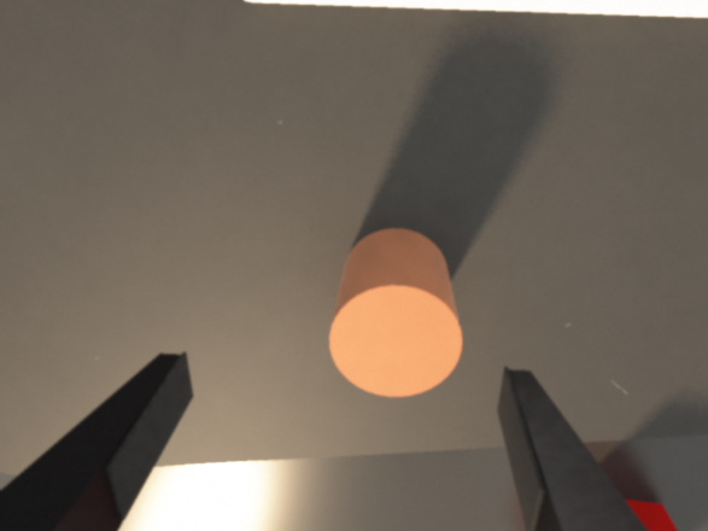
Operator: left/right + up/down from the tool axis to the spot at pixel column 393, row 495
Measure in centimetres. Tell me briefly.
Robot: 1.1 cm to the right and 13.0 cm down.
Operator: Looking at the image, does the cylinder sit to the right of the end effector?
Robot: Yes
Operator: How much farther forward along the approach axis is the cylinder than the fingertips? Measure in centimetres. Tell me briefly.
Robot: The cylinder: 3.0 cm.
